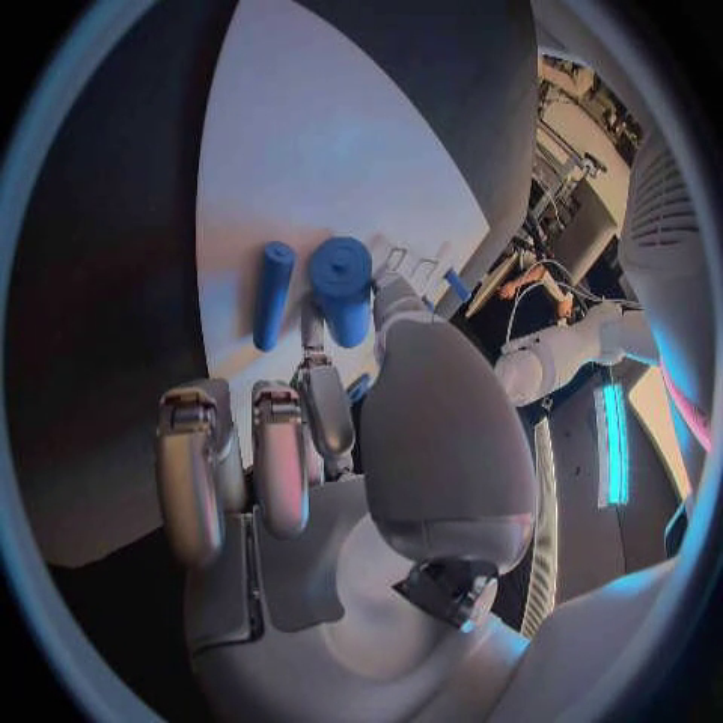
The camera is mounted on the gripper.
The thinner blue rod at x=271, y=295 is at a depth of 8.3 centimeters.
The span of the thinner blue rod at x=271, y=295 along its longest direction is 4.7 centimeters.
